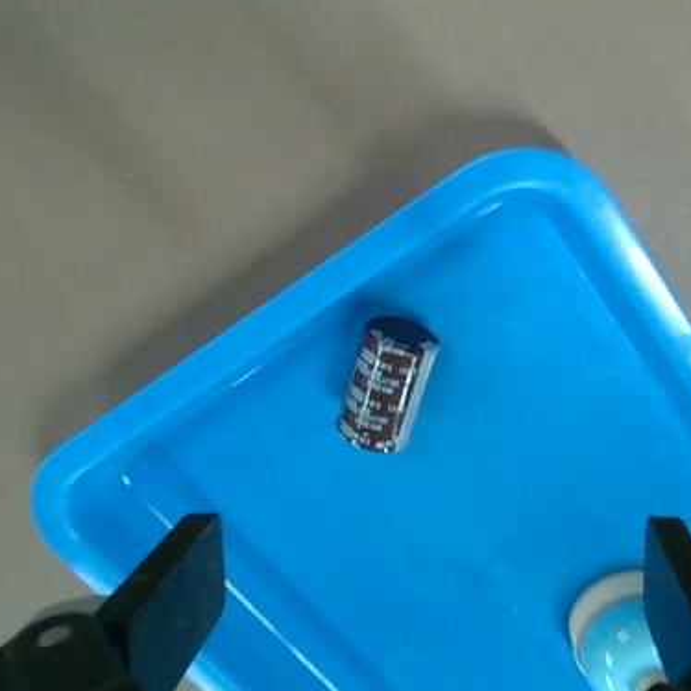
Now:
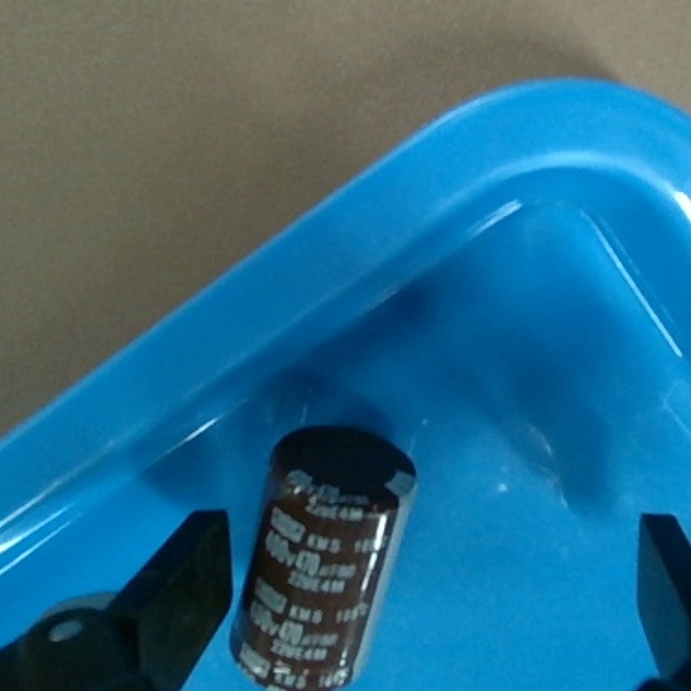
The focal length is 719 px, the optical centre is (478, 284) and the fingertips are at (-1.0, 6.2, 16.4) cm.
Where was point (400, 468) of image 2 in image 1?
[428, 339]
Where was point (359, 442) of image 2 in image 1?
[408, 325]
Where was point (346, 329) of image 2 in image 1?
[401, 270]
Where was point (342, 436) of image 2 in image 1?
[394, 321]
